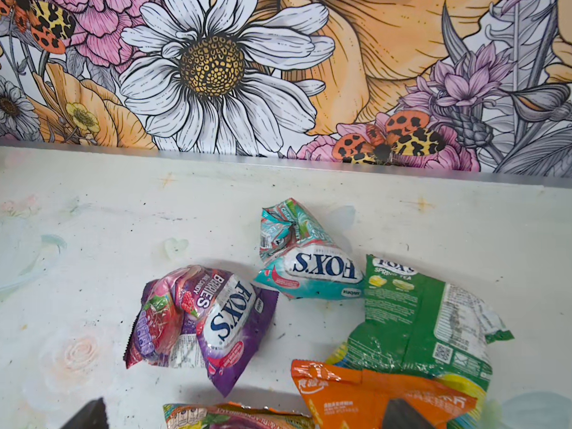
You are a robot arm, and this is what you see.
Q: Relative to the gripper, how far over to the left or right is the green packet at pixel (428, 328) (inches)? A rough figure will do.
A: Right 6 inches
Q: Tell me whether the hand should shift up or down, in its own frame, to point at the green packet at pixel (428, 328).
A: Down
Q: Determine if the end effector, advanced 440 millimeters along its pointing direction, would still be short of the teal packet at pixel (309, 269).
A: No
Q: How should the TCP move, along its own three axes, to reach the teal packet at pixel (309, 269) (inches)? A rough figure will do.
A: Right 3 inches, down 3 inches, forward 8 inches
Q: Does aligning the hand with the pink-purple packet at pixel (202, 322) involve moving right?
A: No
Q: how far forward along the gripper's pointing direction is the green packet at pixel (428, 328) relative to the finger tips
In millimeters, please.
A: 137 millimeters
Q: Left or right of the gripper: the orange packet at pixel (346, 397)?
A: Right
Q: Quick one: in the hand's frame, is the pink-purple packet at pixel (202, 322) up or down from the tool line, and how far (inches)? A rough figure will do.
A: Down 4 inches
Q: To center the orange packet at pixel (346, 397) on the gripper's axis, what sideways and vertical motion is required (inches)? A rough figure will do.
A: Right 3 inches, down 4 inches
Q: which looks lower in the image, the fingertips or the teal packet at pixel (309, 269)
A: The fingertips
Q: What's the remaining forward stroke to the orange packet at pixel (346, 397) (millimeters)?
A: 94 millimeters
